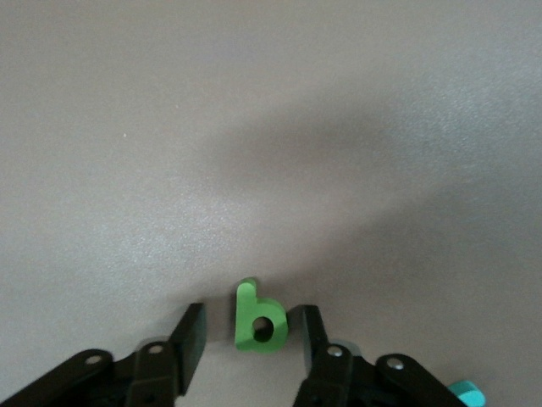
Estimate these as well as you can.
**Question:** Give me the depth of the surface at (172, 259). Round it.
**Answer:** about 16 cm

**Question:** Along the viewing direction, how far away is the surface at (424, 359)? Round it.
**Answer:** about 16 cm

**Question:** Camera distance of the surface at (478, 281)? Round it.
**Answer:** about 15 cm

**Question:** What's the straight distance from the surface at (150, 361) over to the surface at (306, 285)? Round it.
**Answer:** about 8 cm

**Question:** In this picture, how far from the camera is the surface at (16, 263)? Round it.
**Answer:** about 16 cm

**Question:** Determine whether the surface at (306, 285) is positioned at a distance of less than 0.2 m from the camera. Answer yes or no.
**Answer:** yes

